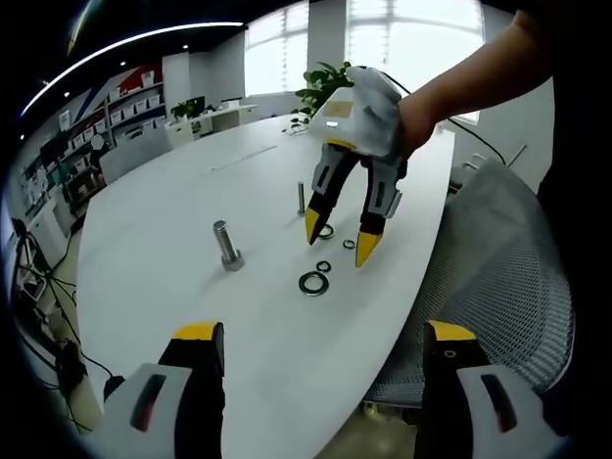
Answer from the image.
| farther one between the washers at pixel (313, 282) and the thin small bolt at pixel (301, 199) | The thin small bolt |
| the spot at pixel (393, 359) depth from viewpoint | 16.7 cm |
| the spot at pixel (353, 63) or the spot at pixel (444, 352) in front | The spot at pixel (444, 352) |
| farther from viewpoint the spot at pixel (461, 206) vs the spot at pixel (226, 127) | The spot at pixel (226, 127) |
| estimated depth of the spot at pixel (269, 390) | 14.6 cm |
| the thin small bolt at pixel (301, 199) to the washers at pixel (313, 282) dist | 15.1 cm |
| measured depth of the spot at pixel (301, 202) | 34.6 cm |
